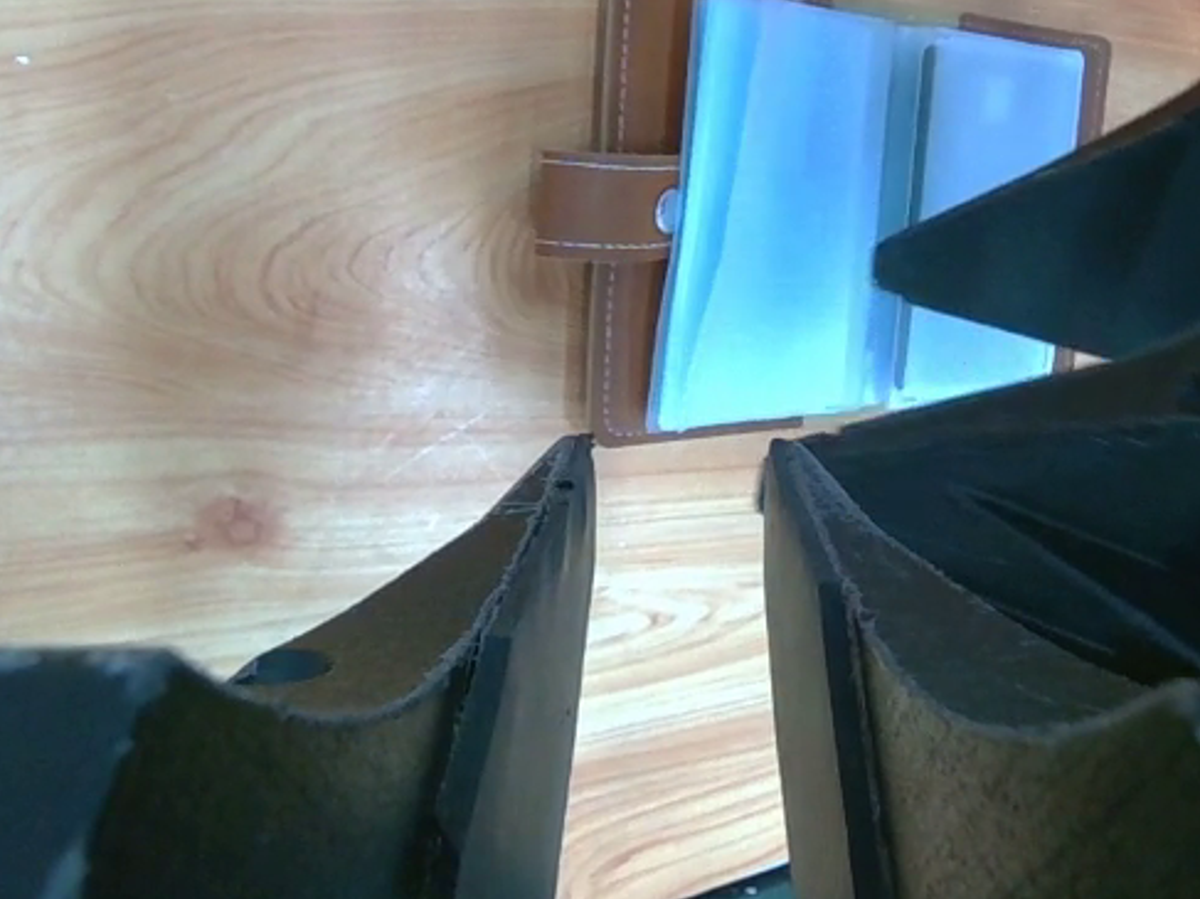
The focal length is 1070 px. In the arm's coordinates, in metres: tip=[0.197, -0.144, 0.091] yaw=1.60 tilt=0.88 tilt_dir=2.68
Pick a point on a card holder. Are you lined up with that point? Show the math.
Card holder: at (604, 188)
Where the gripper would land if lowered vertically: (471, 363)
Error right in the picture ~ 0.024 m
Error up in the picture ~ 0.036 m
Picture right, in the arm's axes = (cos(yaw), sin(yaw)) = (cos(1.60), sin(1.60)) = (-0.029, 1.000)
Picture up, in the arm's axes = (-sin(yaw), cos(yaw)) = (-1.000, -0.029)
Move = error right * picture right + error up * picture up = 0.024 * (-0.029, 1.000) + 0.036 * (-1.000, -0.029) = (-0.037, 0.023) m
Target = tip + move = (0.197, -0.144) + (-0.037, 0.023) = (0.160, -0.121) m
Length of the move = sqrt((-0.037)**2 + 0.023**2) = 0.044 m
Lined up (within 0.02 m)? 0.044 >= 0.02, so no
